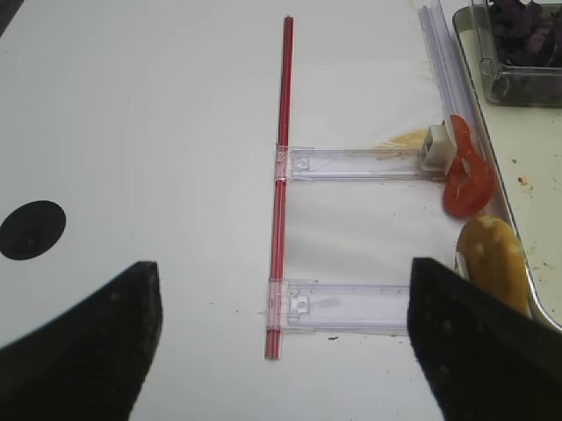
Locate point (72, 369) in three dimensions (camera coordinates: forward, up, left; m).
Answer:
(0.074, -0.031, 0.036)

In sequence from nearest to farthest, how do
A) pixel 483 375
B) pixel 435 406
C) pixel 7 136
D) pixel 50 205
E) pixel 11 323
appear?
1. pixel 483 375
2. pixel 435 406
3. pixel 11 323
4. pixel 50 205
5. pixel 7 136

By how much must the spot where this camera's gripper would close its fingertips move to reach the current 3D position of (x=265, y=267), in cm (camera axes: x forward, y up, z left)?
(23.4, -3.6, 1.5)

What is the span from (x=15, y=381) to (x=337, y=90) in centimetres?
43.0

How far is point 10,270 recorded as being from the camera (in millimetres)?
371

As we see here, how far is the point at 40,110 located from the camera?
475 mm

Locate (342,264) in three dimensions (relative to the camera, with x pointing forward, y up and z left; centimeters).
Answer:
(35.2, -6.1, -5.0)

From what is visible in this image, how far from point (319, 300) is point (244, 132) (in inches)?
7.45

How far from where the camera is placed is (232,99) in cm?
46.4

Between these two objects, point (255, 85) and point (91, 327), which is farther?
point (255, 85)

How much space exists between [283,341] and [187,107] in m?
0.267

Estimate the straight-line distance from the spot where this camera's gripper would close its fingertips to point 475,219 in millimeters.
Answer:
210

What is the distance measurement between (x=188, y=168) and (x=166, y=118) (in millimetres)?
74

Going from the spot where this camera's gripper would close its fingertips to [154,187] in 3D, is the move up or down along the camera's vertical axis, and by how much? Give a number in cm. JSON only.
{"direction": "up", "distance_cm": 3.1}

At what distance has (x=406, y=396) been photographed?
297mm

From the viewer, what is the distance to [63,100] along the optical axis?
48.1 centimetres

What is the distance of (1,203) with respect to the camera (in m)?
0.410

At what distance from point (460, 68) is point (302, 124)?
18.3 centimetres

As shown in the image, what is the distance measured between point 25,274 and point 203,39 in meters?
0.323

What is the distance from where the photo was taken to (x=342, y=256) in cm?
35.6

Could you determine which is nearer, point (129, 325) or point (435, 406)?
point (129, 325)

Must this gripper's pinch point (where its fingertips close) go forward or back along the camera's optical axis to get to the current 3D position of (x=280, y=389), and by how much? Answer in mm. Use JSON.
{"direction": "forward", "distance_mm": 183}

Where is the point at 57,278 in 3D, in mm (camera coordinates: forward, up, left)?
(363, -74, 188)

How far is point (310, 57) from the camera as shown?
0.492 metres

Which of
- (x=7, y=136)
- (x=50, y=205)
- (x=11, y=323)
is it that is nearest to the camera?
(x=11, y=323)

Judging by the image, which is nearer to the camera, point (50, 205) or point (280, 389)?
point (280, 389)

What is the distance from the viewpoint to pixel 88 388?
0.262 ft
